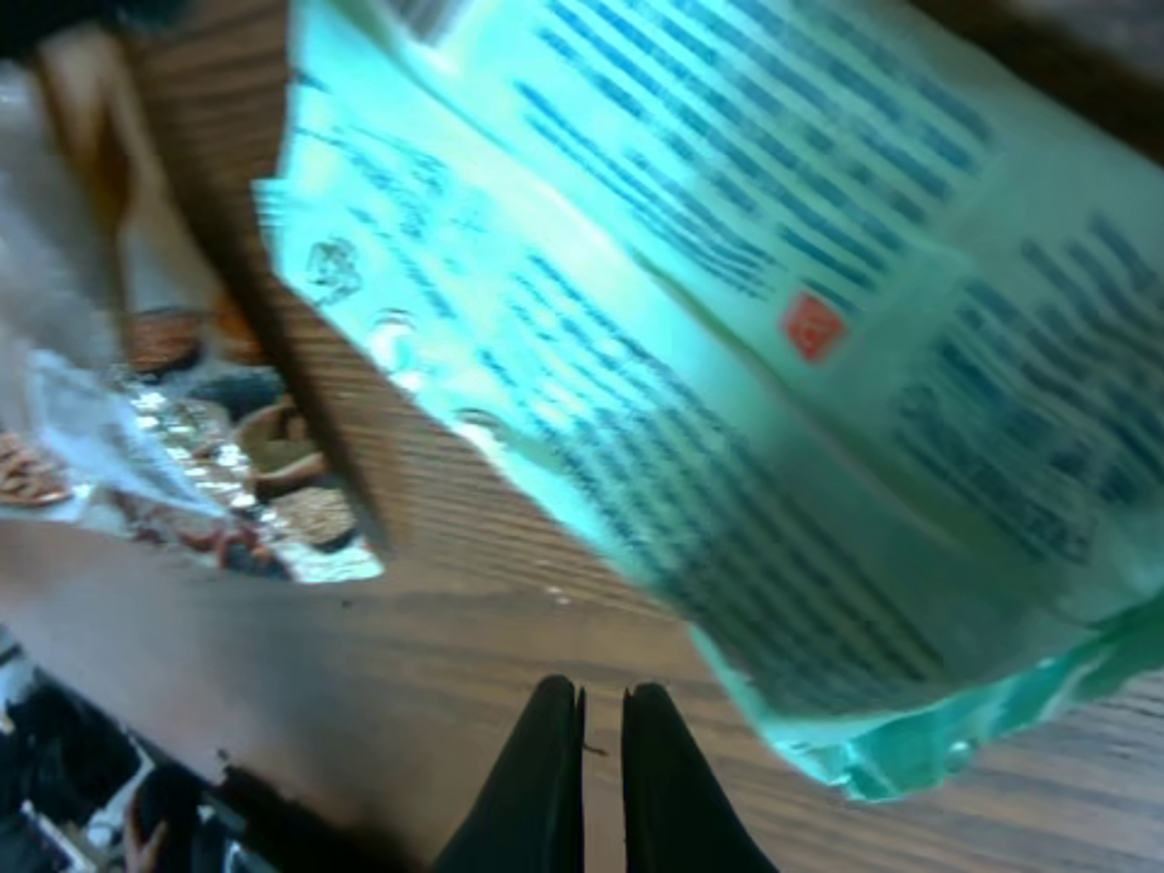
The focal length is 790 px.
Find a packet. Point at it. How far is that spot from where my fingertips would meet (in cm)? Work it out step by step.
Where the fingertips would meet: pixel (624, 721), depth ~ 9.5 cm
Packet: pixel (949, 401), depth ~ 6.5 cm
Forward = object depth - fingertip depth = 6.5 - 9.5 = -3.0 cm
Right of the fingertips ~ 2.7 cm
Down from the fingertips ~ -3.7 cm
Distance = sqrt(forward**2 + right**2 + down**2) = sqrt((-3.0)**2 + 2.7**2 + (-3.7)**2) = 5.5 cm
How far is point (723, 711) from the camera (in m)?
0.153
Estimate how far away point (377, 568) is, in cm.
19.3
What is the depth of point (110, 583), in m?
0.374
